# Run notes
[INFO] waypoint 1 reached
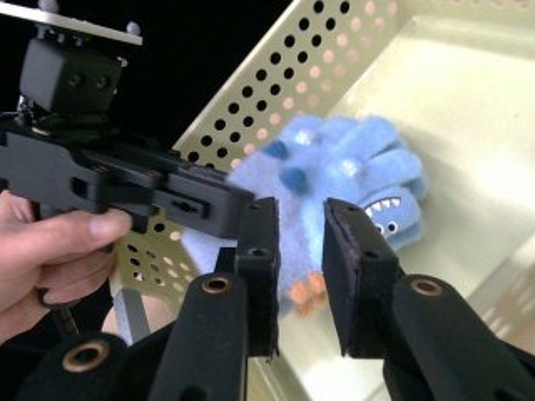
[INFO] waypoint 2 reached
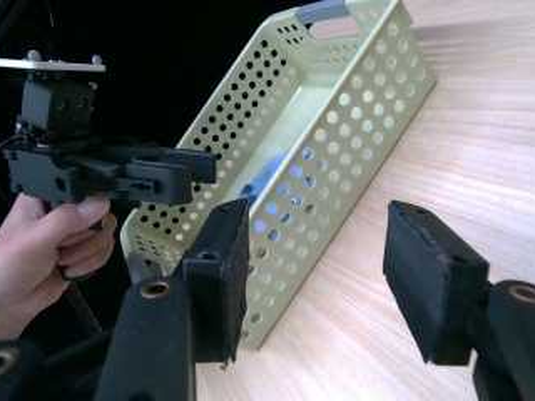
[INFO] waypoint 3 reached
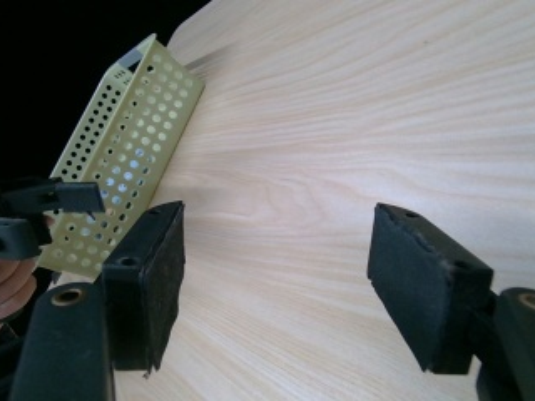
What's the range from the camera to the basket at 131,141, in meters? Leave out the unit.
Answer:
0.396
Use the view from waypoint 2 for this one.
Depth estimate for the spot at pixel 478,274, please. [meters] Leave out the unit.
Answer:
0.068
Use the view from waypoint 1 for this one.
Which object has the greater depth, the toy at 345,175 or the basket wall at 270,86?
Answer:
basket wall
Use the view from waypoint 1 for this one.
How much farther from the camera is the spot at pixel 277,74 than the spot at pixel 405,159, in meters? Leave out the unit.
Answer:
0.079
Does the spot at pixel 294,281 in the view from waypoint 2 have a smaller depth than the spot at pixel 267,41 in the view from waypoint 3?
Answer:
yes
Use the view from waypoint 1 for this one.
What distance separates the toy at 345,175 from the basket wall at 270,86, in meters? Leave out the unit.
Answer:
0.117
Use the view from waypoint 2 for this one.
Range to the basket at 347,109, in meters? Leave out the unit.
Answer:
0.249
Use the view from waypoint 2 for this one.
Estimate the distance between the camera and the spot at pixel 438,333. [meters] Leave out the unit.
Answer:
0.074
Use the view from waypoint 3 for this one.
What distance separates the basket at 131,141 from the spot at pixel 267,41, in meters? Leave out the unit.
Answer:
0.183
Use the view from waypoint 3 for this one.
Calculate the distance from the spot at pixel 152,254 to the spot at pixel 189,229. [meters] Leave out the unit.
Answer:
0.260
